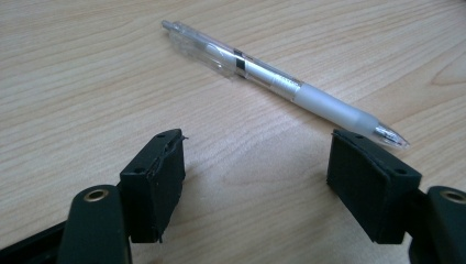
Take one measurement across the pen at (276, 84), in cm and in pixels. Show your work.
Actual size ≈ 14.2 cm
Endpoints: (169, 33), (408, 147)
Size in the image = √((408 - 169)² + (147 - 33)²) = 265 px
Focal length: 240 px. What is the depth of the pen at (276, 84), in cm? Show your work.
Depth = focal length · actual size / size in the image = 240 · 14.2 / 265 = 12.9 cm
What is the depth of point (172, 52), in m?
0.147
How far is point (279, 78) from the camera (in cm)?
12.4
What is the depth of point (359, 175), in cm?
7.3
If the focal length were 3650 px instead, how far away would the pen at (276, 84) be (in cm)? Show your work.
Depth = focal length · actual size / size in the image = 3650 · 14.2 / 265 = 195.6 cm
